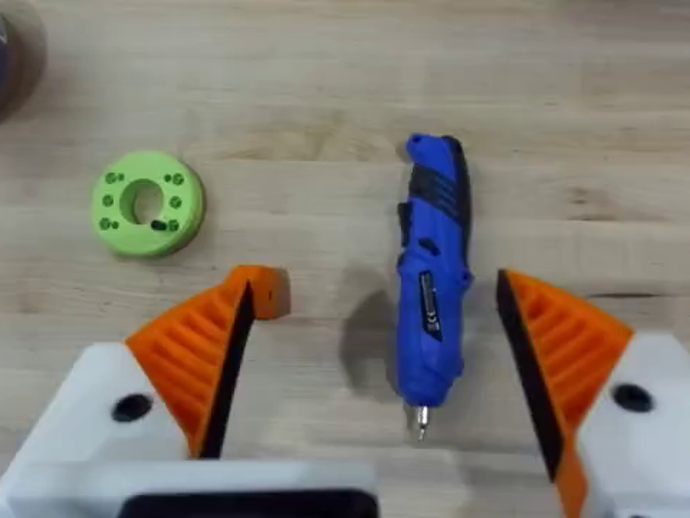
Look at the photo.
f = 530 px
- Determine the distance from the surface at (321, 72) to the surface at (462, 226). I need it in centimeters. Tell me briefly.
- Roughly 18.3 centimetres.
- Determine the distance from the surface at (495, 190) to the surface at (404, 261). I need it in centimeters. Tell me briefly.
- Roughly 10.1 centimetres.
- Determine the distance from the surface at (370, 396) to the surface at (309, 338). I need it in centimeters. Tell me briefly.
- Roughly 6.5 centimetres.
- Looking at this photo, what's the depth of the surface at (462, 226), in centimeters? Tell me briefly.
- Close to 38.5 centimetres.
